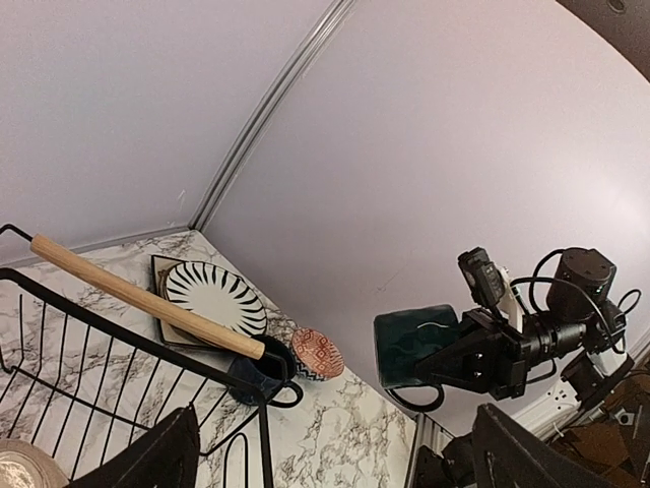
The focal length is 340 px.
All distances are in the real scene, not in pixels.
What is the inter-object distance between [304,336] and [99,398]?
405 mm

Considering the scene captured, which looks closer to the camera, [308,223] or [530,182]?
[530,182]

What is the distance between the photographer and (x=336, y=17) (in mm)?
634

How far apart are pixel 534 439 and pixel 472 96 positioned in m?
0.672

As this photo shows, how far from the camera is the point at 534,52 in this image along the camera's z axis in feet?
1.737

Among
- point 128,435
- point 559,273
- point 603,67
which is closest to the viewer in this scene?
point 559,273

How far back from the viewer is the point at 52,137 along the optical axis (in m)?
0.335

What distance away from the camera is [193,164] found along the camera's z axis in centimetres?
66.4

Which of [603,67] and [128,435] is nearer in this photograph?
[128,435]

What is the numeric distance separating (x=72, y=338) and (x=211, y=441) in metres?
0.240

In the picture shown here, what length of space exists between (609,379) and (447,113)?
1.886ft

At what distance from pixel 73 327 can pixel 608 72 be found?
105.5cm

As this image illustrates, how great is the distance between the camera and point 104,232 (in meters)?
0.551

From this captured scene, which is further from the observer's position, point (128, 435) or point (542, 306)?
point (542, 306)

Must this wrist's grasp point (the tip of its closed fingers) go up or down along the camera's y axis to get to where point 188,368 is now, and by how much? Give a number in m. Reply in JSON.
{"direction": "down", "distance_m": 0.064}

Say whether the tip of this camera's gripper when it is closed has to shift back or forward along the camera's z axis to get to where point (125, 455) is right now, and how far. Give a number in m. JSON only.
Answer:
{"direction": "back", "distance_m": 0.031}

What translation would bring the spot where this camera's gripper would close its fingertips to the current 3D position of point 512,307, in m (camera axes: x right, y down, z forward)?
(0.170, 0.000, 0.198)

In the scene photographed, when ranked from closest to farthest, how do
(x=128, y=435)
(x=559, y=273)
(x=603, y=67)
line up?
1. (x=559, y=273)
2. (x=128, y=435)
3. (x=603, y=67)

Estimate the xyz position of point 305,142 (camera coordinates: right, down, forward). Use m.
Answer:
(-0.058, -0.235, 0.721)

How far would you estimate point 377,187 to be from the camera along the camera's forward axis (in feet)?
2.258

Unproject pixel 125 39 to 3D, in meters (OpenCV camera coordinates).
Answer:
(-0.269, -0.275, 0.332)

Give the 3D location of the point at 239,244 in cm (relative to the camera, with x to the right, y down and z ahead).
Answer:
(-22.7, -1.6, 82.0)

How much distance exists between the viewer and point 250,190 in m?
0.786

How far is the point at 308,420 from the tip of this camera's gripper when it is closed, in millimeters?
505

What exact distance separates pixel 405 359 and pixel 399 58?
591 mm

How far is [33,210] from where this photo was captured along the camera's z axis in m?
0.371

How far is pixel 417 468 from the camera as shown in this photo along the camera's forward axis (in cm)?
56.5
